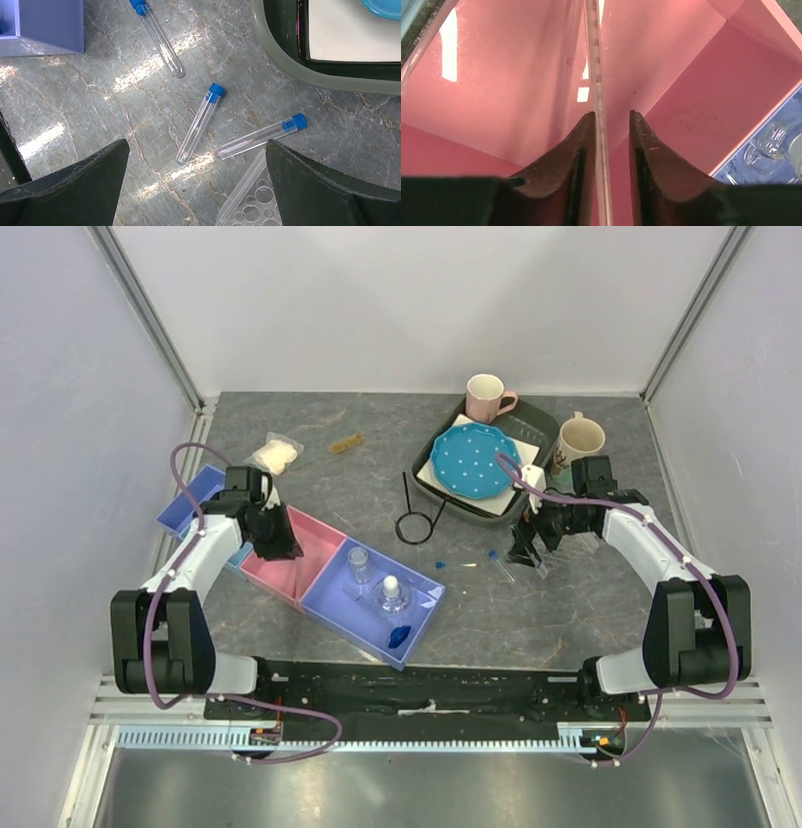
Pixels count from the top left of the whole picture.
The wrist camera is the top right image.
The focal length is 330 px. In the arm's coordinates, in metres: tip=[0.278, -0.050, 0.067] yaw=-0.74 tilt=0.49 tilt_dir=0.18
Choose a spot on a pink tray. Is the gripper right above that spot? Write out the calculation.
Pink tray: at (695, 103)
Going straight down, the gripper lands at: (584, 67)
Offset right in the picture ≈ 0.063 m
Offset up in the picture ≈ -0.023 m
Picture right, in the arm's axes = (cos(yaw), sin(yaw)) = (cos(-0.74), sin(-0.74)) = (0.738, -0.674)
Picture up, in the arm's axes = (-sin(yaw), cos(yaw)) = (0.674, 0.738)
Move = offset right × picture right + offset up × picture up = 0.063 × (0.738, -0.674) + (-0.023) × (0.674, 0.738) = (0.031, -0.059) m
New position = tip + move = (0.278, -0.050) + (0.031, -0.059) = (0.309, -0.109) m
Distance to move = √(0.031² + (-0.059)²) = 0.067 m
Lined up (within 0.02 m)? 0.067 ≥ 0.02, so no
